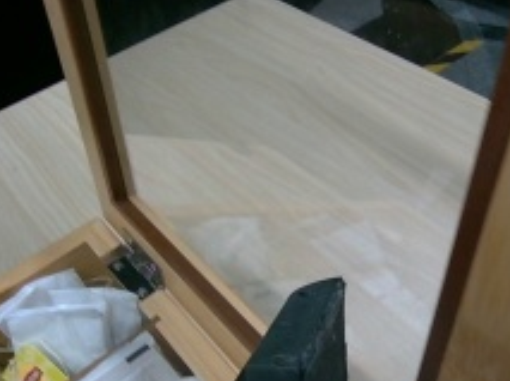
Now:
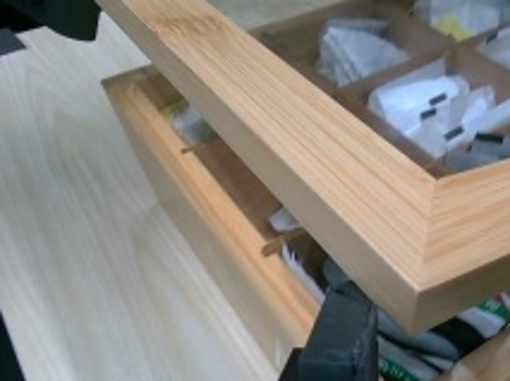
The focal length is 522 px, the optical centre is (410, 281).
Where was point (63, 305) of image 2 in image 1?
out of view
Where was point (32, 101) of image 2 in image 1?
out of view
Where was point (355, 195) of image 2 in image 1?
out of view
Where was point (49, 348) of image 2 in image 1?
out of view
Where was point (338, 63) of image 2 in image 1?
out of view
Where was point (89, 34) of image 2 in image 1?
out of view
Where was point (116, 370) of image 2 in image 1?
out of view
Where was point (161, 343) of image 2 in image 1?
out of view
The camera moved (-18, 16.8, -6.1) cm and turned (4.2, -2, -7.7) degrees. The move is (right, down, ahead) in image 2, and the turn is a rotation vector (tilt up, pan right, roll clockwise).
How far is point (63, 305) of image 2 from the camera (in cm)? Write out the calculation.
In image 1: out of view, so can't triangulate
Estimated depth ~ 24.8 cm
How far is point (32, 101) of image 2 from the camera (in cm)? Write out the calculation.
In image 1: out of view, so can't triangulate
Estimated depth ~ 36.7 cm
